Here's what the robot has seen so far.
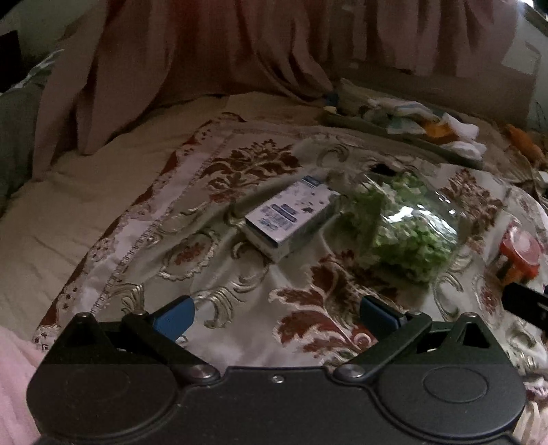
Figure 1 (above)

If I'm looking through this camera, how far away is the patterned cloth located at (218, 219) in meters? 0.293
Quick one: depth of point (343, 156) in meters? 0.397
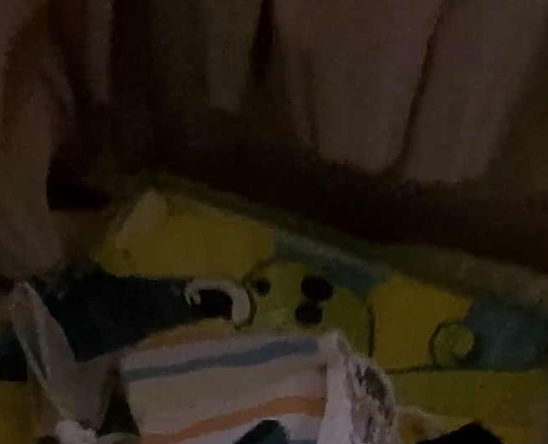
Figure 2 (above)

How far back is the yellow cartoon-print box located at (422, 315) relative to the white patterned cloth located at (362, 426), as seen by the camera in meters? 0.157
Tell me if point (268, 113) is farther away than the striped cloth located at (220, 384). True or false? True.
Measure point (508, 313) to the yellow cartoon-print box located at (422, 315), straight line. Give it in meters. 0.066
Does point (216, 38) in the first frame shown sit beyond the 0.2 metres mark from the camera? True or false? True.
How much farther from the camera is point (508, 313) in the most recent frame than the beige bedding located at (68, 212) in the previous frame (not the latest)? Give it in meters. 0.133
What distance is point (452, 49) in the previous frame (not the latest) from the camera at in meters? 0.440
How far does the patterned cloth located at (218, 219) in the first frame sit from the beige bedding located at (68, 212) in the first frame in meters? 0.262
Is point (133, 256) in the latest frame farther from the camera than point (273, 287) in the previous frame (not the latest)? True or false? True.
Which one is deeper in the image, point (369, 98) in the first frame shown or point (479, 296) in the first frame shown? point (369, 98) in the first frame shown
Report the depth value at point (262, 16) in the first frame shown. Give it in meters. 0.431
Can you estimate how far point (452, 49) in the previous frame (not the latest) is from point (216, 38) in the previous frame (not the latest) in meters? 0.636
